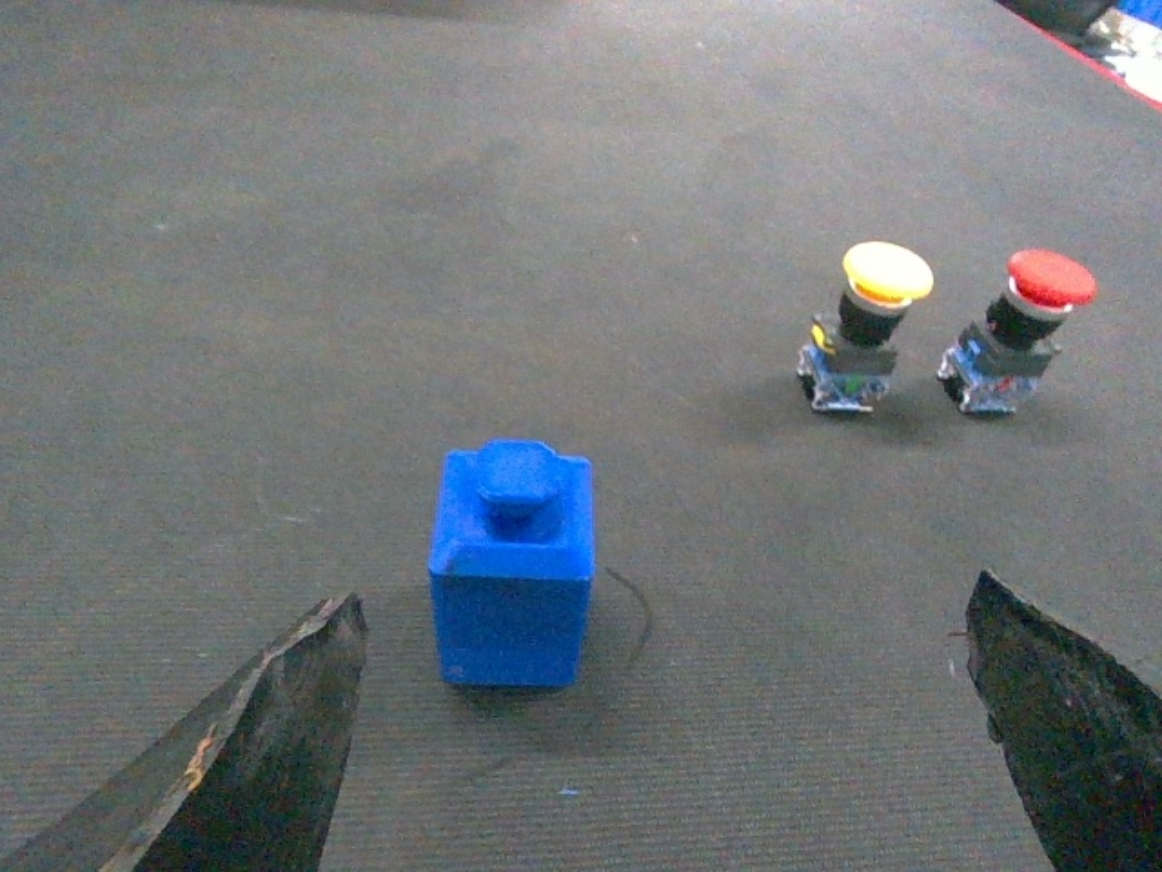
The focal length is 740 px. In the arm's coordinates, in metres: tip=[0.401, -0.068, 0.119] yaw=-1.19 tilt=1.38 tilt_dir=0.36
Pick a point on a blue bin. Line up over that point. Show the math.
Blue bin: pixel (514, 562)
Going straight down, the gripper lands: below the picture
Error right in the picture ≈ -0.023 m
Error up in the picture ≈ 0.069 m
Picture right, in the arm's axes = (cos(yaw), sin(yaw)) = (cos(-1.19), sin(-1.19)) = (0.372, -0.928)
Picture up, in the arm's axes = (-sin(yaw), cos(yaw)) = (0.928, 0.372)
Move = error right × picture right + error up × picture up = -0.023 × (0.372, -0.928) + 0.069 × (0.928, 0.372) = (0.055, 0.047) m
New position = tip + move = (0.401, -0.068) + (0.055, 0.047) = (0.456, -0.021) m
Length of the move = √(0.055² + 0.047²) = 0.072 m
Already lined up (within 0.02 m)? 0.072 ≥ 0.02, so no
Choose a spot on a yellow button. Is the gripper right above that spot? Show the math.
Yellow button: pixel (890, 273)
Going straight down, the gripper lands: below the picture
Error right in the picture ≈ 0.127 m
Error up in the picture ≈ 0.227 m
Picture right, in the arm's axes = (cos(yaw), sin(yaw)) = (cos(-1.19), sin(-1.19)) = (0.372, -0.928)
Picture up, in the arm's axes = (-sin(yaw), cos(yaw)) = (0.928, 0.372)
Move = error right × picture right + error up × picture up = 0.127 × (0.372, -0.928) + 0.227 × (0.928, 0.372) = (0.258, -0.033) m
New position = tip + move = (0.401, -0.068) + (0.258, -0.033) = (0.659, -0.101) m
Length of the move = √(0.258² + (-0.033)²) = 0.260 m
Lined up (within 0.02 m)? 0.260 ≥ 0.02, so no
